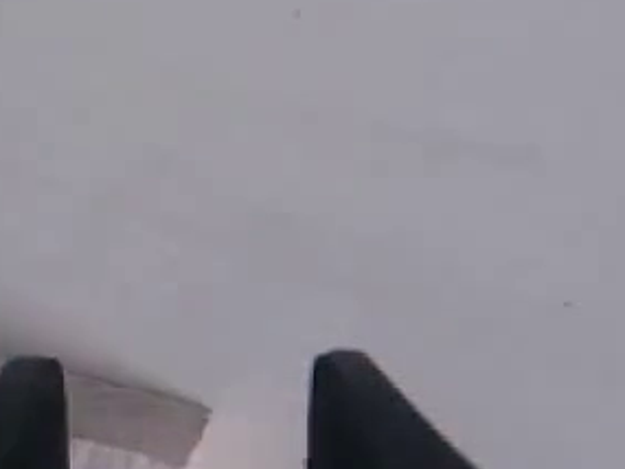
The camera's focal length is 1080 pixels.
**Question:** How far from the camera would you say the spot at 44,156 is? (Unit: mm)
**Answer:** around 225 mm

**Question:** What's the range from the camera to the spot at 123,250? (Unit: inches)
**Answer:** around 8.9 in

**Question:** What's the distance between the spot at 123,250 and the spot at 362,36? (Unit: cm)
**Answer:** around 6.7 cm

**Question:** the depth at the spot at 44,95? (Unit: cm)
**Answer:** around 22.5 cm

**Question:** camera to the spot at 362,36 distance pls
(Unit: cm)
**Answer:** around 22.4 cm

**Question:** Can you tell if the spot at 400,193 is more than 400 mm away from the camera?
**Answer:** no

